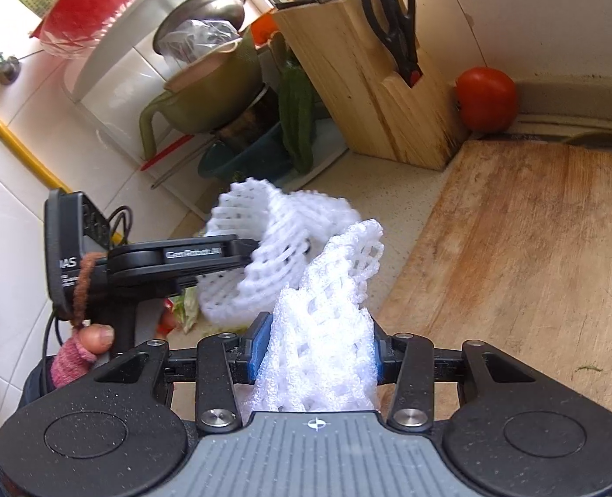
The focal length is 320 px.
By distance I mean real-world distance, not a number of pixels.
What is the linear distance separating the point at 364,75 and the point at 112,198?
449mm

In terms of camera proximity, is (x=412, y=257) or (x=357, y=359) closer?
(x=357, y=359)

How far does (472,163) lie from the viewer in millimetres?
249

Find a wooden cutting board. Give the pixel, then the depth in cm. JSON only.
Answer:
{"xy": [536, 265], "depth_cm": 16.6}

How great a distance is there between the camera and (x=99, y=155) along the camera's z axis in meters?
0.455

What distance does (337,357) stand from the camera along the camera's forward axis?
0.324 ft

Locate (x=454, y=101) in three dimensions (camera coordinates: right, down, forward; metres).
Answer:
(0.149, -0.148, 0.284)

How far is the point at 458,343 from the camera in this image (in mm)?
175

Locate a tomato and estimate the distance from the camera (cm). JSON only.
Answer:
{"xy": [485, 99], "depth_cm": 24.6}

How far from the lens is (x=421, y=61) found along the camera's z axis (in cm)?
25.5

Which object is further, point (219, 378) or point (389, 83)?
point (389, 83)

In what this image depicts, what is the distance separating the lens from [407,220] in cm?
28.6

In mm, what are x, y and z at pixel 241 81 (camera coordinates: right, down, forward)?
(-89, -223, 394)

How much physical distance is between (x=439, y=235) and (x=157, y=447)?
226 mm

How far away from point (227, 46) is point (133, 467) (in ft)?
1.440

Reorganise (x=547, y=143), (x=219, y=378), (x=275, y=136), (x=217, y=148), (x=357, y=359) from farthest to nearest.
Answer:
(x=217, y=148)
(x=275, y=136)
(x=547, y=143)
(x=357, y=359)
(x=219, y=378)

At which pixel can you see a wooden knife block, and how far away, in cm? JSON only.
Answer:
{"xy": [370, 81], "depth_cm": 26.7}

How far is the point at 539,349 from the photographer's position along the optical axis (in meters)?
0.141

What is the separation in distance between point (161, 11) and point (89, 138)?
9.26 inches

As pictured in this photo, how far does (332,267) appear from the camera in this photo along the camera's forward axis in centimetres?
13.1
